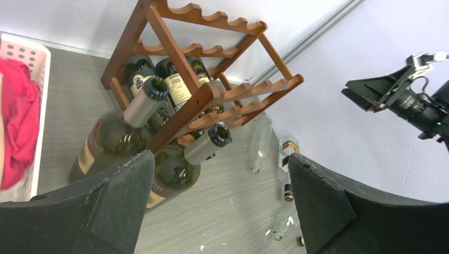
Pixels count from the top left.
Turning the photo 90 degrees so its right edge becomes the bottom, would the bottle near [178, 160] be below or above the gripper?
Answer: above
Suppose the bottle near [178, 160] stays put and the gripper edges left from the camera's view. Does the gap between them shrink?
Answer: yes
